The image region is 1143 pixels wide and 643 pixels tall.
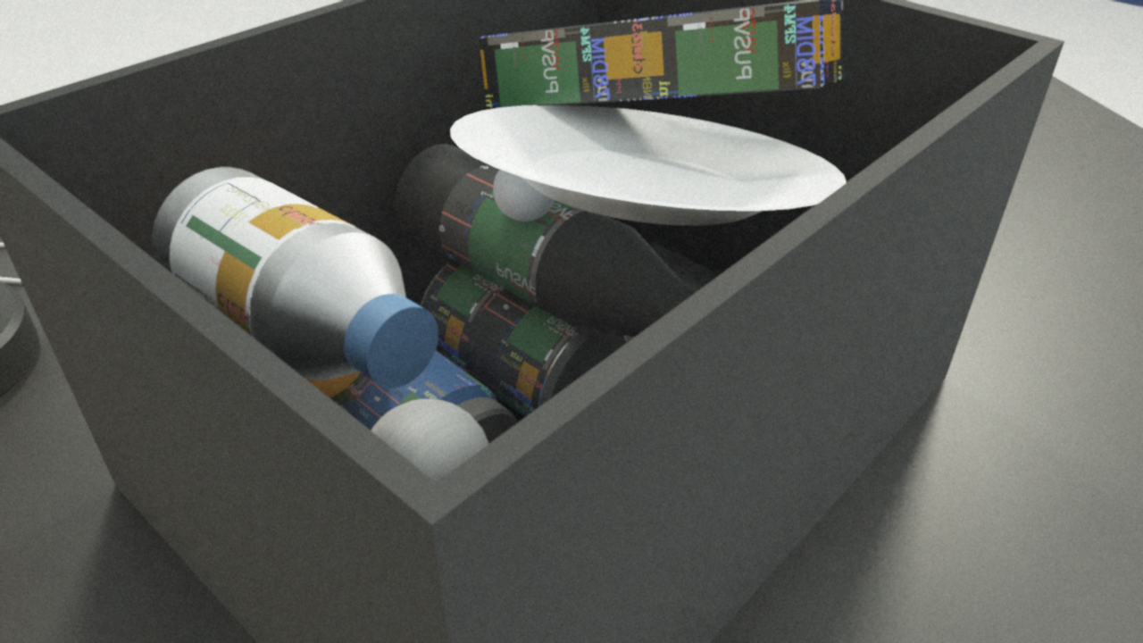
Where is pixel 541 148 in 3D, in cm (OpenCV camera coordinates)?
(-1.5, -8.7, 45.5)

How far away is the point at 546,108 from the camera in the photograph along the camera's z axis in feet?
1.607

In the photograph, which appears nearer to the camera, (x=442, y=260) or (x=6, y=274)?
(x=442, y=260)

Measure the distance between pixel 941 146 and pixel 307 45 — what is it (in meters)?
0.309

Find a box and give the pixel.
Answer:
(668, 56)

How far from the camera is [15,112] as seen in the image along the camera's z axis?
375mm

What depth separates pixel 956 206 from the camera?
0.422 meters

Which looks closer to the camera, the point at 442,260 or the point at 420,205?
the point at 420,205

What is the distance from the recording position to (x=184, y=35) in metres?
2.784

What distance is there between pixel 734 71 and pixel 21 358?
464 mm

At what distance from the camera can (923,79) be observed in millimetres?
486

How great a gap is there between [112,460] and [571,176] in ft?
0.920

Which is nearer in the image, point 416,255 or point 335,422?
point 335,422

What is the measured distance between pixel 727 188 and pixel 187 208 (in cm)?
23.9

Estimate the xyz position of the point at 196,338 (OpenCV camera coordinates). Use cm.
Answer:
(-11.1, 0.5, 26.7)

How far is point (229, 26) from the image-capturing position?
284.3 centimetres

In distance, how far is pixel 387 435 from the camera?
1.245 feet

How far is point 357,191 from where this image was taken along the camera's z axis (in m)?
0.530
